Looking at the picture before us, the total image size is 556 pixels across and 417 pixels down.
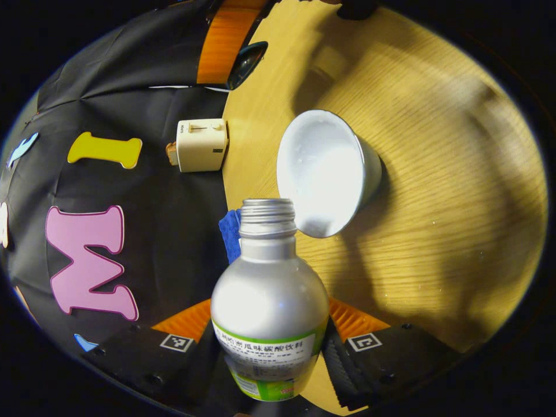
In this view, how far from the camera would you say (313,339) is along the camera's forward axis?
0.233 feet

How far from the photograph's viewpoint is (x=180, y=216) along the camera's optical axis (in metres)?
0.46

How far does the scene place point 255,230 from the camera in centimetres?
8.4

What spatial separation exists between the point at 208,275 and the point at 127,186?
1.192 feet

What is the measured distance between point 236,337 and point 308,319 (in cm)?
3.6

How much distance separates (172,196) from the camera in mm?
469

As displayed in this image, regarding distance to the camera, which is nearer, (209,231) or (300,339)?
(300,339)

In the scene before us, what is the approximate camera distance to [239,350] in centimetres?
6.5

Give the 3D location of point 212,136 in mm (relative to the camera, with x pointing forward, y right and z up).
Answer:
(449, -176, 225)

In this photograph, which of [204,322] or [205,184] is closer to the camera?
[204,322]

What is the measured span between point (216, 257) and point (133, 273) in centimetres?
22.9

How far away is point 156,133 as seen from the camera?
49.3cm

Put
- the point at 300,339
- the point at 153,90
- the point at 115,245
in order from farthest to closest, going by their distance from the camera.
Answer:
1. the point at 153,90
2. the point at 115,245
3. the point at 300,339

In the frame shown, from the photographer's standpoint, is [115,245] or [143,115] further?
[143,115]

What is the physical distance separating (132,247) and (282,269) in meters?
0.44

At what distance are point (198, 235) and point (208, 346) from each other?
43.9cm

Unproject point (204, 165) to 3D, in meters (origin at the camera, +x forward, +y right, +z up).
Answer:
(0.534, -0.230, 0.155)

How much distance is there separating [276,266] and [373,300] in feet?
0.43

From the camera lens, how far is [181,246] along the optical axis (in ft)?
1.37

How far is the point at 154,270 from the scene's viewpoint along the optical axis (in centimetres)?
34.6

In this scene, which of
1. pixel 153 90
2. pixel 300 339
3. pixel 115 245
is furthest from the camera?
pixel 153 90

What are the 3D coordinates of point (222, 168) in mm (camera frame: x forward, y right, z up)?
(584, -185, 153)

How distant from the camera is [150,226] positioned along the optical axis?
39.1 centimetres
